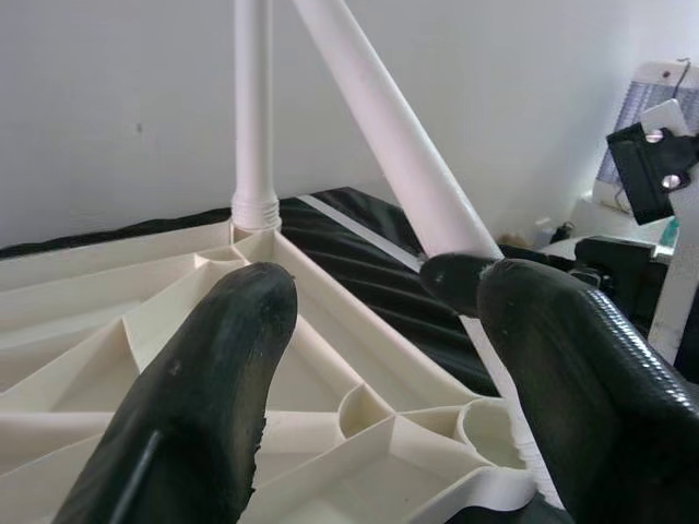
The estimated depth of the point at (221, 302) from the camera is 7cm.
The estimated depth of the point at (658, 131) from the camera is 16cm.
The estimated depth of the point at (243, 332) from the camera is 7cm.
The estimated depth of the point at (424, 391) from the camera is 27cm.
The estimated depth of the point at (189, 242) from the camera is 39cm.
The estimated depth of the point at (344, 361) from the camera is 28cm.
